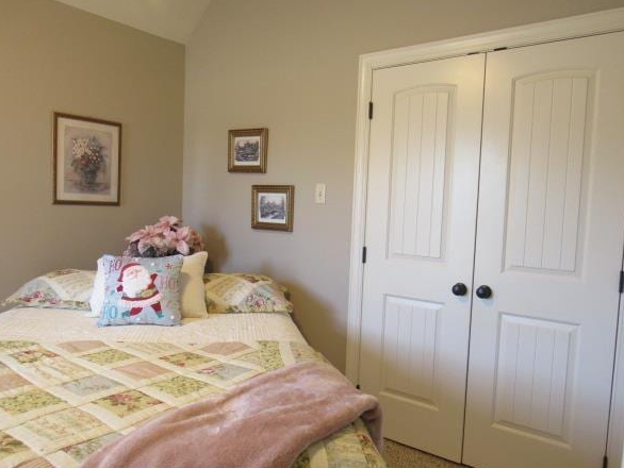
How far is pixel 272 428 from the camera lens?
107cm

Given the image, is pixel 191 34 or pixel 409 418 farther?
pixel 191 34

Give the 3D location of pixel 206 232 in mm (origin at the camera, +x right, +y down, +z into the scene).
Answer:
(-734, -10, 3077)

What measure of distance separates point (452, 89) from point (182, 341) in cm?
169

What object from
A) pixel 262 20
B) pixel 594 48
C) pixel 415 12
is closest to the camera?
pixel 594 48

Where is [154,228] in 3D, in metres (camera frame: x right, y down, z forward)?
(-0.91, -0.03, 2.57)

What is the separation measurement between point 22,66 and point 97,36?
0.49 metres

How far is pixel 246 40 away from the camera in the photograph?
9.29 feet

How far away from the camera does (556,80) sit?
190 centimetres

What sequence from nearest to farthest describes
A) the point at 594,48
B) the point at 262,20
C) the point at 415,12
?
the point at 594,48 < the point at 415,12 < the point at 262,20

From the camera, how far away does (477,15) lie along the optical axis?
2080 mm

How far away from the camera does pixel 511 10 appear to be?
78.7 inches

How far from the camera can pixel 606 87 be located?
71.0 inches

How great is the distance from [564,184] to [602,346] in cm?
69

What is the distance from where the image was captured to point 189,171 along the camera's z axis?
3156mm

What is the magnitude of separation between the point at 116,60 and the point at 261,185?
119 centimetres

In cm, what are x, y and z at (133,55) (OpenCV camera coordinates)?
(-114, -114, 286)

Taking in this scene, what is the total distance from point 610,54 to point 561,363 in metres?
1.29

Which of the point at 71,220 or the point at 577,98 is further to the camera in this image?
the point at 71,220

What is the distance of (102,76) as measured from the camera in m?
2.71

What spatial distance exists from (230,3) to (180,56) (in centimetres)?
51

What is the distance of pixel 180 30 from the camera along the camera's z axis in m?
3.03

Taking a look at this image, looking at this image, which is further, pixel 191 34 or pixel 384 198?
pixel 191 34
